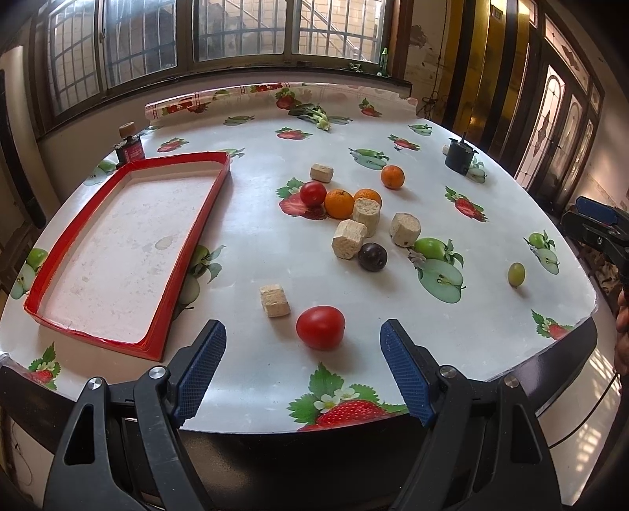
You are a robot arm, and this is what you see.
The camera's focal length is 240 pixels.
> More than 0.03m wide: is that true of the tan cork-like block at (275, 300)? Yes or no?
No.
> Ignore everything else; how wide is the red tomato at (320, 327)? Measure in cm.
3.4cm.
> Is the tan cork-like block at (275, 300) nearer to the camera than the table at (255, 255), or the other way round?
The tan cork-like block.
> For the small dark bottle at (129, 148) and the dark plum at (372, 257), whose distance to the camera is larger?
The small dark bottle.
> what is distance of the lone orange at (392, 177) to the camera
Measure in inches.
12.4in.
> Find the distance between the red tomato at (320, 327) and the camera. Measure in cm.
15.6cm.
